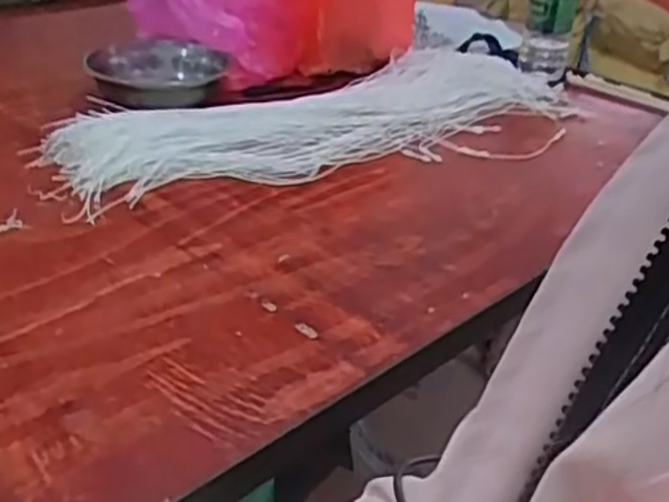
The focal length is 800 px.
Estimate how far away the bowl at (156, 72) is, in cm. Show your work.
Edge pixels: (84, 64), (228, 64)
Actual size: about 16.0 cm
Size in pixels = 228 - 84 = 144 px
Depth = focal length * actual size / size in pixels = 800 * 16.0 / 144 = 88.9 cm
